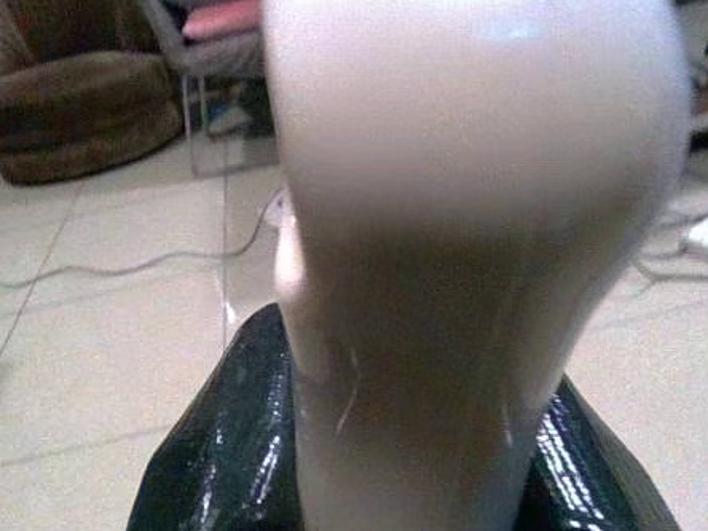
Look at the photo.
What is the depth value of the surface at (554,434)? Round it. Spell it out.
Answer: six centimetres
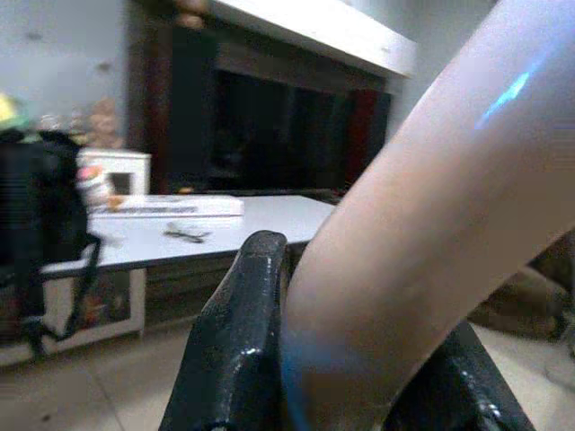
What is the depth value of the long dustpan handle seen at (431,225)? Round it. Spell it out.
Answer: eight centimetres
